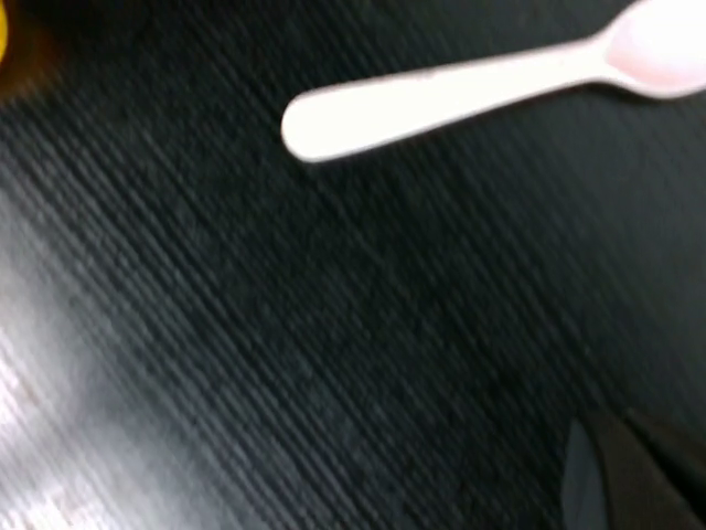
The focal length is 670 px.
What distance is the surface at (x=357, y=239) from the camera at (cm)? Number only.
23.9
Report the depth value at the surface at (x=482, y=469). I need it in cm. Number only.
24.1
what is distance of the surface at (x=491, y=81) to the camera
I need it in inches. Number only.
9.2
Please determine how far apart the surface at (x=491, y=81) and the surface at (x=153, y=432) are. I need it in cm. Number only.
17.3
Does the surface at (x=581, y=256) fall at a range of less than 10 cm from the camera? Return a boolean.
false
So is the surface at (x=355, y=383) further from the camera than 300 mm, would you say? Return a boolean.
false
